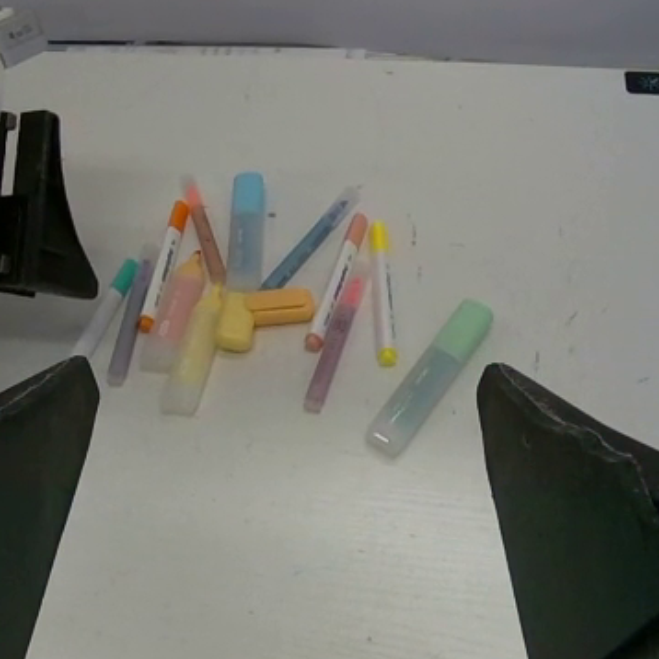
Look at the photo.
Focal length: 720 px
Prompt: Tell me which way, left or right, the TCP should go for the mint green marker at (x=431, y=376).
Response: Right.

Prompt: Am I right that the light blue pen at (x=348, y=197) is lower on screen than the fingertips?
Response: No.

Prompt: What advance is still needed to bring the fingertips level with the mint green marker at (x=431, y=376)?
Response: ~161 mm.

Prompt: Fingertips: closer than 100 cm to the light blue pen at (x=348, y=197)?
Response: Yes.

